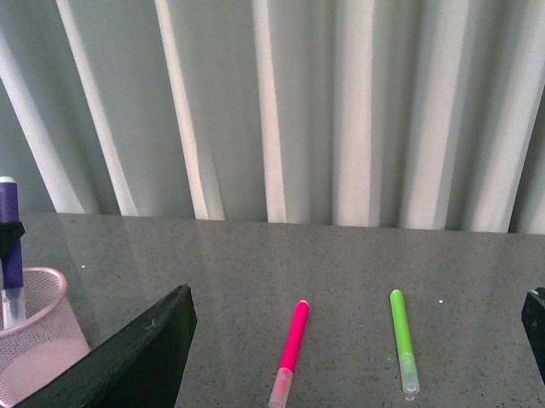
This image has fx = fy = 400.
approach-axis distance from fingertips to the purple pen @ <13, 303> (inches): 7
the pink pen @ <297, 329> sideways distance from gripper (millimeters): 33 to the left
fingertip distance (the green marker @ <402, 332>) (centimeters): 36
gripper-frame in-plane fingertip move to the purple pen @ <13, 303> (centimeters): 28 to the left, 18 down
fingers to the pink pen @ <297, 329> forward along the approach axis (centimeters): 24
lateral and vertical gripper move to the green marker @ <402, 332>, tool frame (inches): 3 to the right, 10 down
